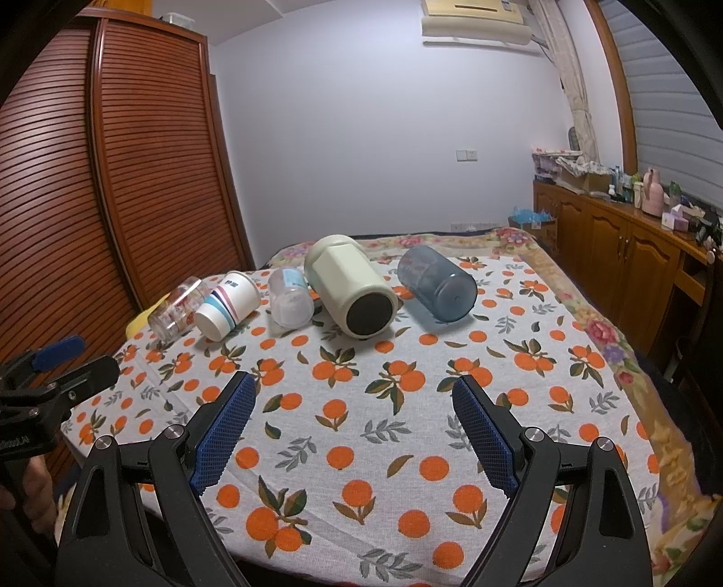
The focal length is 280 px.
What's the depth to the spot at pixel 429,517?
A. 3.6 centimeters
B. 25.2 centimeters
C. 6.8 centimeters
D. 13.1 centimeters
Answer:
D
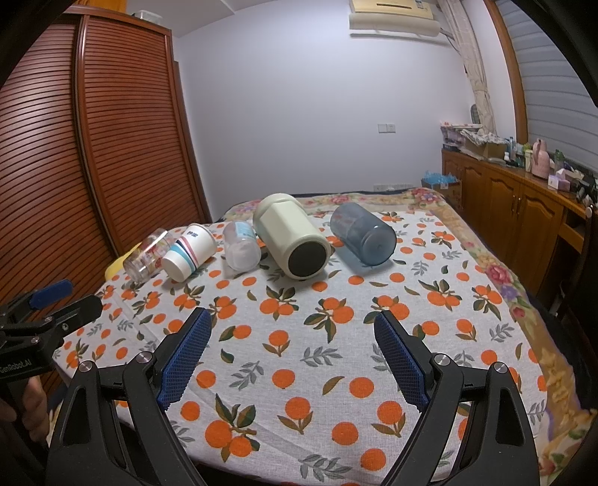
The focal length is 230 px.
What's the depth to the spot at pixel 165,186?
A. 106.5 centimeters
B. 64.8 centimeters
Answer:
A
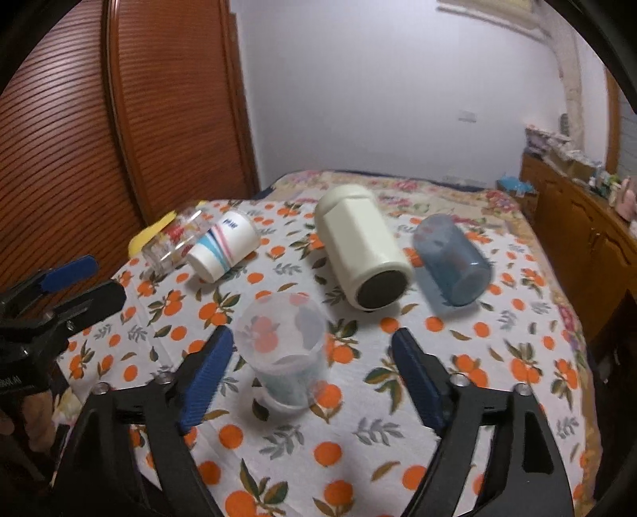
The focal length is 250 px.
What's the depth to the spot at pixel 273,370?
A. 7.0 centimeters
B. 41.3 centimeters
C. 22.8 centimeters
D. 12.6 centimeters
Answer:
D
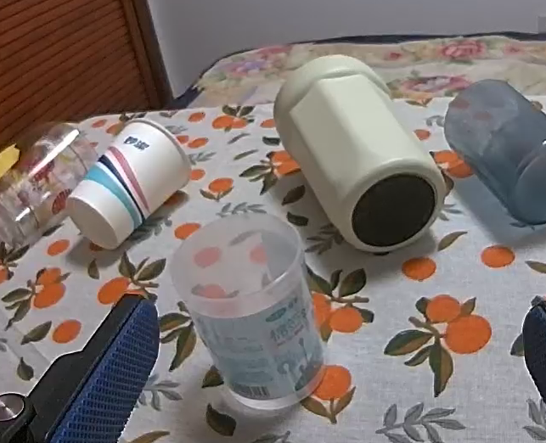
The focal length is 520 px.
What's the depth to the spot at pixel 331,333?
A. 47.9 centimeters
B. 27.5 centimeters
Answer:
B
